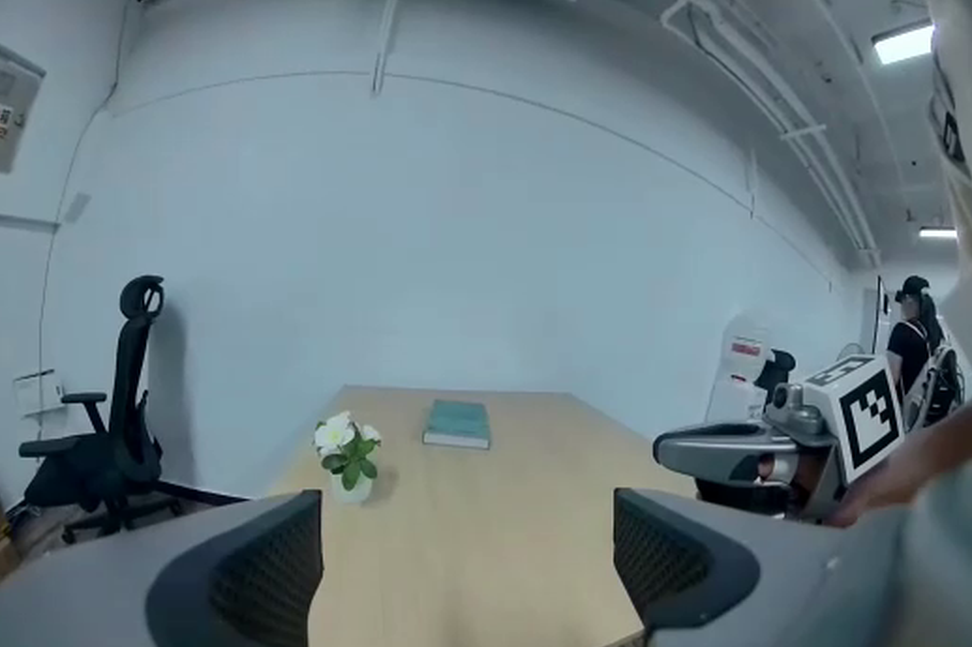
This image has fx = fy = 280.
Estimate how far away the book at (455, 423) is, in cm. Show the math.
Physical span ≈ 15.7 cm
Edges: (428, 421), (488, 427)
Apparent span = √((488 − 428)² + (427 − 421)²) = 60 px
Depth = focal length × physical span ÷ apparent span = 280 × 15.7 ÷ 60 = 73.3 cm
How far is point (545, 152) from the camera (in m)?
1.07
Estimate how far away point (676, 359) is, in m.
1.45
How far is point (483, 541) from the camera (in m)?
0.38
